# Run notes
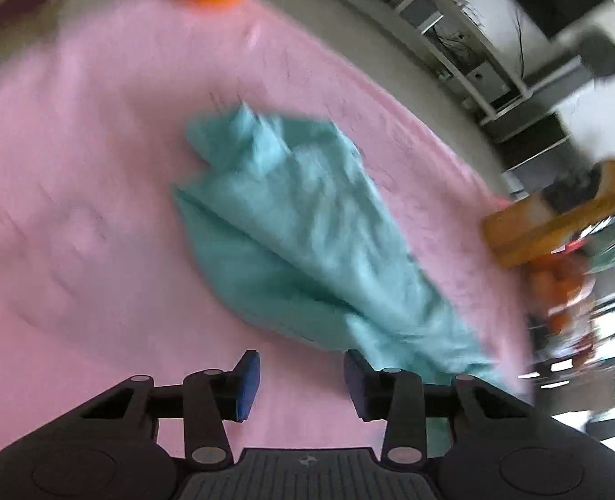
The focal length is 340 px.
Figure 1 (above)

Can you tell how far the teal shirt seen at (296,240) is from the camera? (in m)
0.201
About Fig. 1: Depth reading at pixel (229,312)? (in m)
0.199
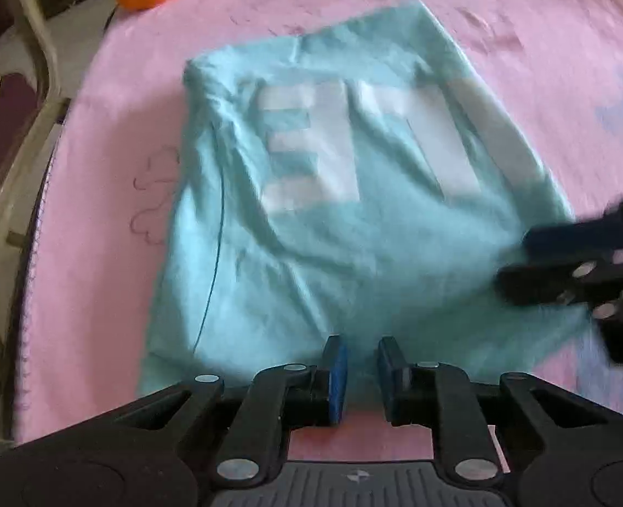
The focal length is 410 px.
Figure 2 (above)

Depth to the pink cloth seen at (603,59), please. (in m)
0.251
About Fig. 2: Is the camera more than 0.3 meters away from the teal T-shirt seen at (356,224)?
no
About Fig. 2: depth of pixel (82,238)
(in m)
0.230
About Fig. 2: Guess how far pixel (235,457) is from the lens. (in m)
0.064
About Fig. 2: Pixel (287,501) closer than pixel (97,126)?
yes
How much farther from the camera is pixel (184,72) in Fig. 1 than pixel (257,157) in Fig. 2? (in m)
0.050
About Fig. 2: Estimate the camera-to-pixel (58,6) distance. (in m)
1.623
